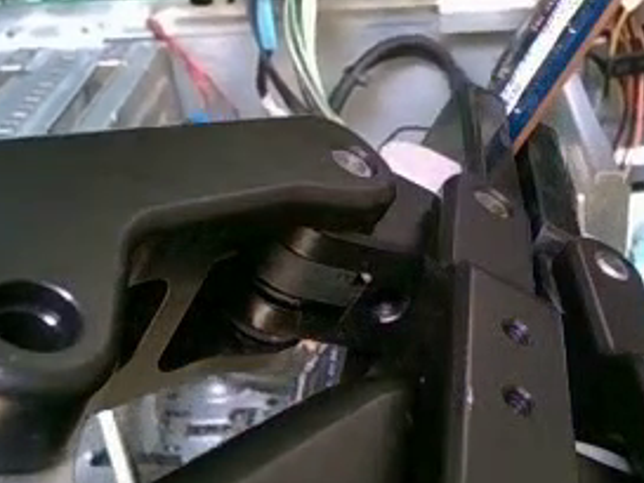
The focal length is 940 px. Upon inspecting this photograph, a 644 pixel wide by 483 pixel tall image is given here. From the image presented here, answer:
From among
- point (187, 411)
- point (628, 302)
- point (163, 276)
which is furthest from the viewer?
point (187, 411)

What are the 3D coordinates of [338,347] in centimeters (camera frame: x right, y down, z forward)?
(0.2, 1.3, 11.3)

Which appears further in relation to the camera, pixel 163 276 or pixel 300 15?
pixel 300 15

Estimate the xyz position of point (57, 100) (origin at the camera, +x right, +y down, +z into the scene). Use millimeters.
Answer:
(-88, -48, 326)

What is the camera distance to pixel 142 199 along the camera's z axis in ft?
0.290

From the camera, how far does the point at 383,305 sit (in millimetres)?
111

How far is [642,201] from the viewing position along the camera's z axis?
22.5cm

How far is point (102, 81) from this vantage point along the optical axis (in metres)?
0.341

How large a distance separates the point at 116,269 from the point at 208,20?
303mm

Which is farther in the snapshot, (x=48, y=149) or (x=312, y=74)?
(x=312, y=74)

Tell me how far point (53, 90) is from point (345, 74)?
104 millimetres

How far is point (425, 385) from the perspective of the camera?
88 mm

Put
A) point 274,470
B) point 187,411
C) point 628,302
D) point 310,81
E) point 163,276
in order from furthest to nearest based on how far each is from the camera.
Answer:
point 187,411 > point 310,81 > point 628,302 > point 163,276 > point 274,470

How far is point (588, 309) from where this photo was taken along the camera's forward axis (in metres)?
0.115

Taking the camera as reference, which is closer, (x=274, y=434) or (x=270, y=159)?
(x=274, y=434)

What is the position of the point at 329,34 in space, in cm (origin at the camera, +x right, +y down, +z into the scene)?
(0.3, -8.2, 36.5)

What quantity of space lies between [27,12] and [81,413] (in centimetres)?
32.8

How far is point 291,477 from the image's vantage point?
2.90 inches

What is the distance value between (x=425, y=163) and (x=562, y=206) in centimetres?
2.2

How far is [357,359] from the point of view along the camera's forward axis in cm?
11.0

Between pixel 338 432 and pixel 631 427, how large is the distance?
3.3 centimetres

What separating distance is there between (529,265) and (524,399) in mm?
32

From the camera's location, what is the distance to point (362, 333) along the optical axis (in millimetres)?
110
